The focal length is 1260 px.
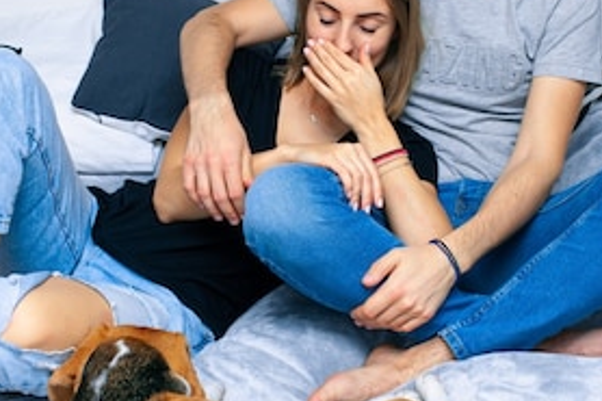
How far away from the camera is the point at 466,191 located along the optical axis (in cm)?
218

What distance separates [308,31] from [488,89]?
376 mm

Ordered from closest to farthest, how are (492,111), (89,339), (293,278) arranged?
(89,339)
(293,278)
(492,111)

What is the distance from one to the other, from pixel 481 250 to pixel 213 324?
1.43 ft

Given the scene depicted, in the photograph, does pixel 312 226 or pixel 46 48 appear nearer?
pixel 312 226

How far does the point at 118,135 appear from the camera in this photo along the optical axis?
2459 mm

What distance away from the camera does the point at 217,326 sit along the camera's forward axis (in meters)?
2.00

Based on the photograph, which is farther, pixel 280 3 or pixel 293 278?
pixel 280 3

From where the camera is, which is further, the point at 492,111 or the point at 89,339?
the point at 492,111

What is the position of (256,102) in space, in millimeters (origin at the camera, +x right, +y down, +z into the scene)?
(-76, -167, 2163)

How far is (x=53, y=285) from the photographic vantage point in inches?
67.9

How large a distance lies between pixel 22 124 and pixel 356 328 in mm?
648

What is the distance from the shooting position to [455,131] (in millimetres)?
2257

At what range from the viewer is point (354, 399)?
1808mm

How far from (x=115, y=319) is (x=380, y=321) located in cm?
38

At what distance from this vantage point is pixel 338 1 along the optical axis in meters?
2.01

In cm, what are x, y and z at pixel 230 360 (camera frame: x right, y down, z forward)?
(-10, 23, 186)

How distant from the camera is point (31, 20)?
2.71m

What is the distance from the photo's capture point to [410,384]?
181 centimetres

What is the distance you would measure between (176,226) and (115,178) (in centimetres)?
46

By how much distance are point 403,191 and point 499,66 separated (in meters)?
0.39

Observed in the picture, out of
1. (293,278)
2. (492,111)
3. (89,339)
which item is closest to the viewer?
(89,339)

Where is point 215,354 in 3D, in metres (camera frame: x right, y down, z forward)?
(-0.13, 0.23, 1.88)
